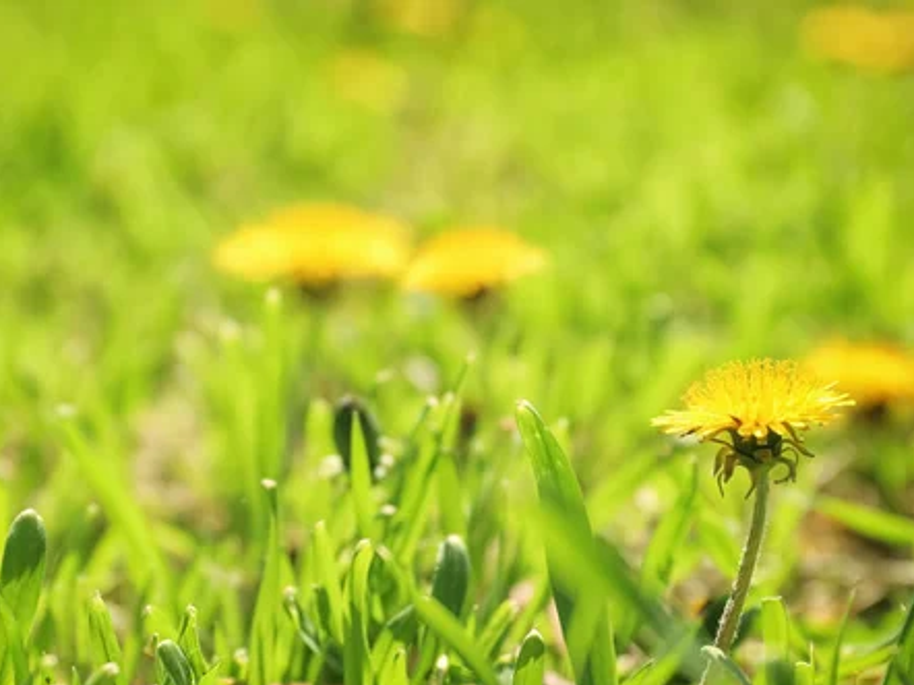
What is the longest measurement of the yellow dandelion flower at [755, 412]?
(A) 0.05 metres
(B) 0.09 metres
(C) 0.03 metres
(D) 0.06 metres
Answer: C
